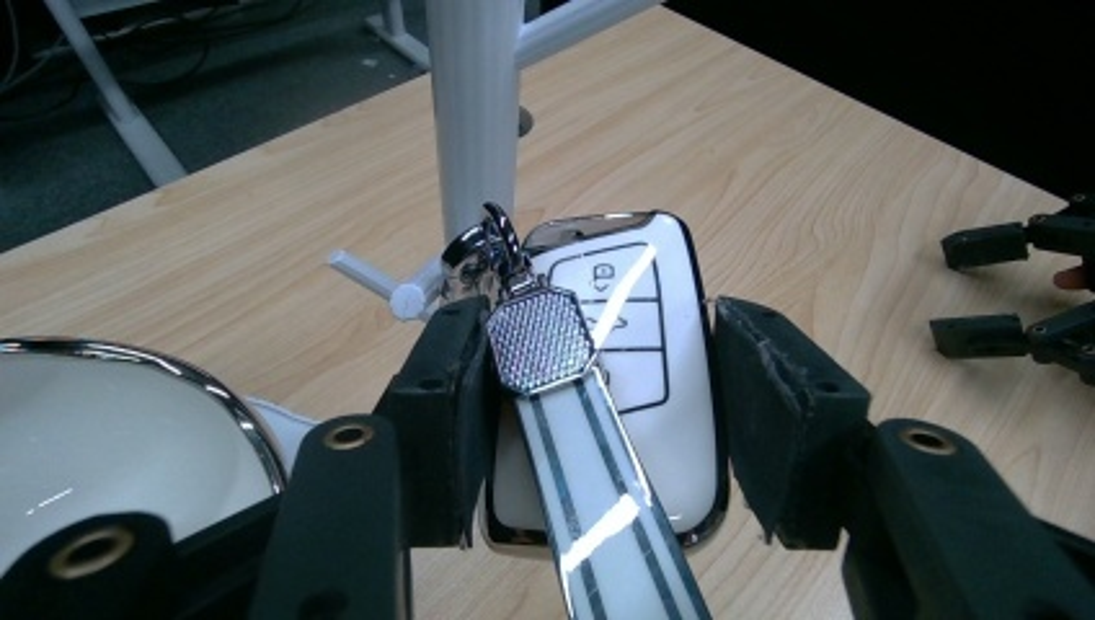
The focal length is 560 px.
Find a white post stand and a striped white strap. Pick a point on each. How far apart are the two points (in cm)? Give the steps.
White post stand: at (484, 45), depth ~ 11.3 cm
Striped white strap: at (626, 574), depth ~ 6.4 cm
Gap across the image ~ 8.6 cm
Depth gap = 11.3 - 6.4 = 4.9 cm
Distance = sqrt(gap across the image**2 + depth gap**2) = sqrt(8.6**2 + 4.9**2) = 9.9 cm
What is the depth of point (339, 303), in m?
0.308
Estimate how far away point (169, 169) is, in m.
1.255
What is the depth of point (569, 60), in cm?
47.3
